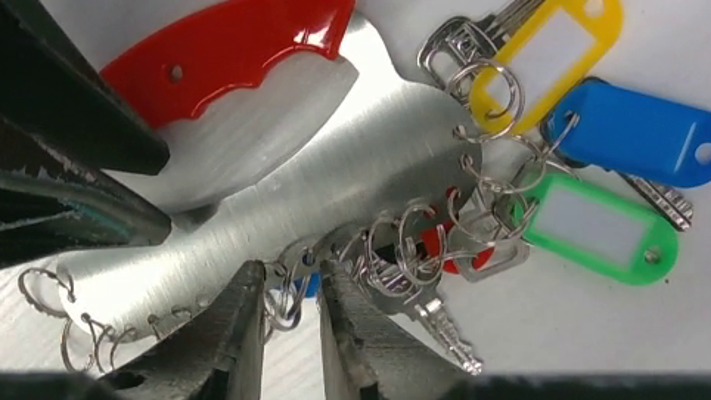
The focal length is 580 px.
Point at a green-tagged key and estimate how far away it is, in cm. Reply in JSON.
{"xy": [615, 236], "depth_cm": 16.8}
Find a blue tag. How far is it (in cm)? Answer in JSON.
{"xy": [661, 140], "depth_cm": 15.6}
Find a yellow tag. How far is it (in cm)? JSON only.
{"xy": [573, 30], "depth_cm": 15.9}
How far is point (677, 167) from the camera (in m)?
0.157
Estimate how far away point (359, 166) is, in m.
0.179
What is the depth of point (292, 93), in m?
0.178
